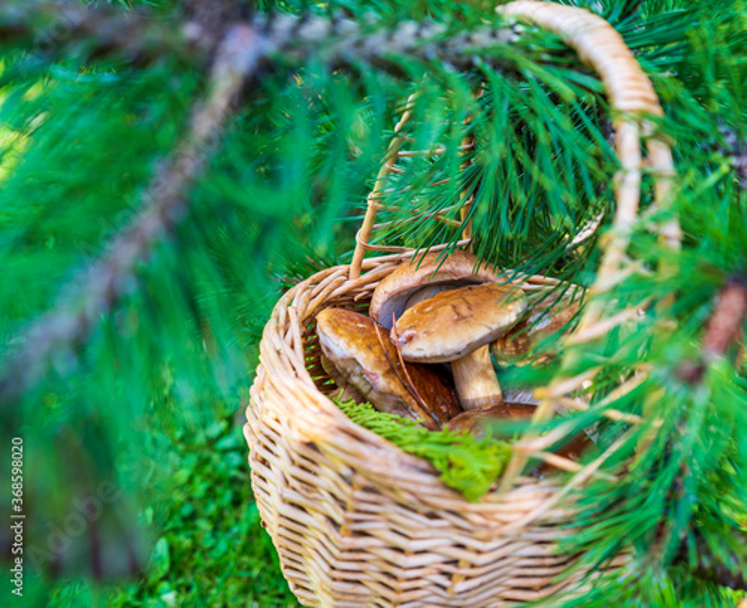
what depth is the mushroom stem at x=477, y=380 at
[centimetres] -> About 60.9 centimetres.
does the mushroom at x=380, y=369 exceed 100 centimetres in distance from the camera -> No.
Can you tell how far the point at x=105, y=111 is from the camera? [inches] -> About 11.4 inches.
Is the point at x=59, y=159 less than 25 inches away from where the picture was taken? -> Yes.
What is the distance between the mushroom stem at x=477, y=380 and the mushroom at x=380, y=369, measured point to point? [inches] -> About 3.7 inches.
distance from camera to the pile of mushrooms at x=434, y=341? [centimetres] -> About 55.8 centimetres.
